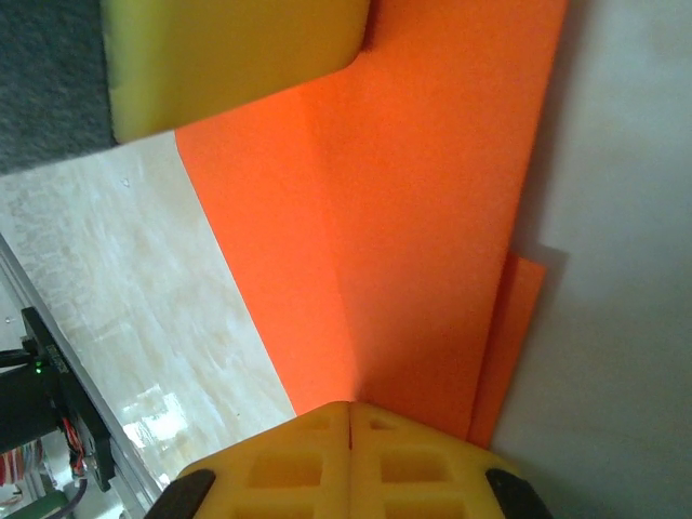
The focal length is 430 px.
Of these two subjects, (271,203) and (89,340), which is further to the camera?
(89,340)

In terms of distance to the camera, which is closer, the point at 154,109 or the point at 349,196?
the point at 154,109

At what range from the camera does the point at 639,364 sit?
5.2 centimetres

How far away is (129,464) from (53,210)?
170mm

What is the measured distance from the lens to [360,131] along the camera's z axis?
0.072 metres

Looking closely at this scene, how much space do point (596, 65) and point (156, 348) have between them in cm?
18.0

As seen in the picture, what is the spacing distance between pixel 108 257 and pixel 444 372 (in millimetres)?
177

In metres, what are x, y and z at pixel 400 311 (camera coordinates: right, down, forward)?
(0.010, 0.009, 0.077)

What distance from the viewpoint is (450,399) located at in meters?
0.074

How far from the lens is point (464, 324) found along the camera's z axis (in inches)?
2.68

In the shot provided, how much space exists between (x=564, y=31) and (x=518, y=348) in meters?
0.042

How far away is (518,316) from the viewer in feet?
0.201

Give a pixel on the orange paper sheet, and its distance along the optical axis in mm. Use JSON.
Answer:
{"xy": [422, 216], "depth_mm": 69}

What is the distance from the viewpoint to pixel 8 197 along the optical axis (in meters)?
0.351

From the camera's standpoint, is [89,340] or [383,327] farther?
[89,340]

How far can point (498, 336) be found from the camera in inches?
2.53

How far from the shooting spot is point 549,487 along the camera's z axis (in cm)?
6.5

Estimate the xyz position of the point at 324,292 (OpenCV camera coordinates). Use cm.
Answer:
(-0.5, 0.6, 9.1)
